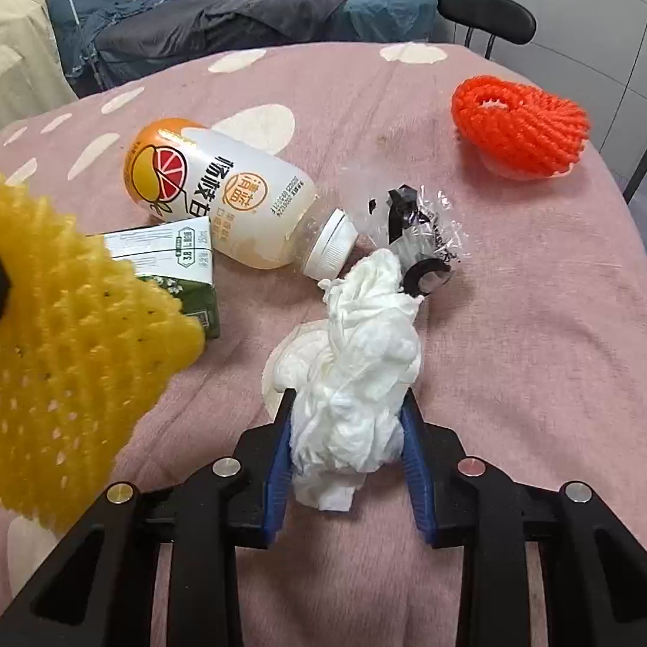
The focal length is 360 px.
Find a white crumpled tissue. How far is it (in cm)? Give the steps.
Position in the image: (359, 366)
Edges: (309, 369), (406, 392)
Size in the image = √((406 - 309)² + (392 - 369)²) = 100 px
Actual size ≈ 2.9 cm
Depth = focal length × actual size / size in the image = 360 × 2.9 / 100 = 10.4 cm
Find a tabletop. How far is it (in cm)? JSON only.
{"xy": [555, 343], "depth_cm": 13.8}
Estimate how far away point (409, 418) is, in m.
0.099
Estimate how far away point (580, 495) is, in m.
0.061
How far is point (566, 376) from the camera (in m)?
0.127
